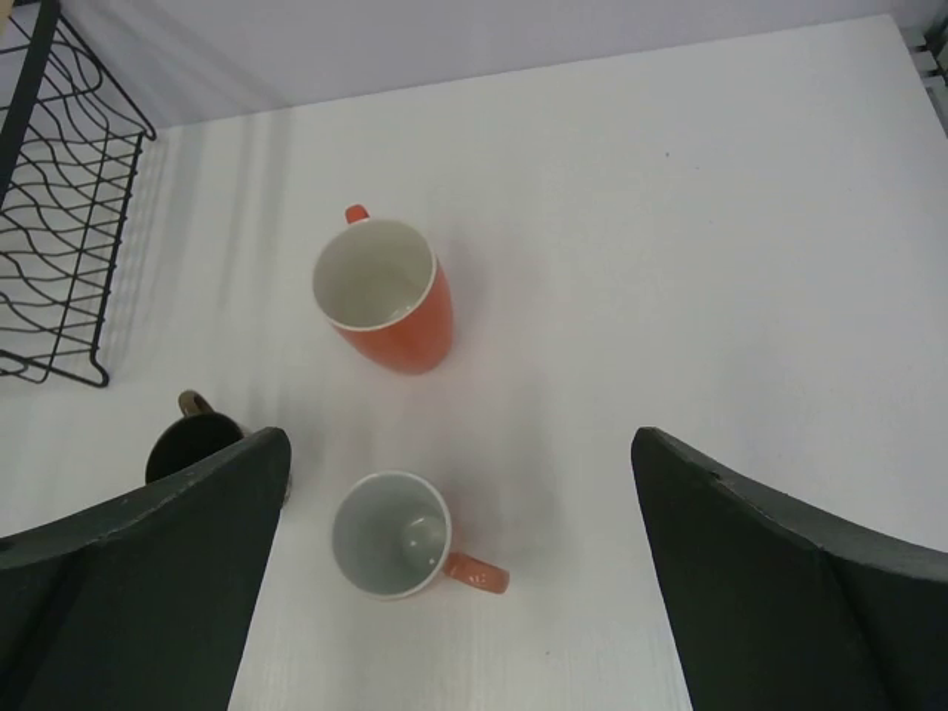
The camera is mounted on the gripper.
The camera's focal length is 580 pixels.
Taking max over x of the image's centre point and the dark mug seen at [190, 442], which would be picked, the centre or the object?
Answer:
the centre
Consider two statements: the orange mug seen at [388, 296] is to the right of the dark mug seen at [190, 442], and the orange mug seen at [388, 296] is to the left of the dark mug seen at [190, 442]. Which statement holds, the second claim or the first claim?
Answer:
the first claim
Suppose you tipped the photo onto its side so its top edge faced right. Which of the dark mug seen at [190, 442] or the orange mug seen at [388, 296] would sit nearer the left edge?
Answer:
the dark mug
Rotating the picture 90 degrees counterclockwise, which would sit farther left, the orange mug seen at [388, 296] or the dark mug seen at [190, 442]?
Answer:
the orange mug
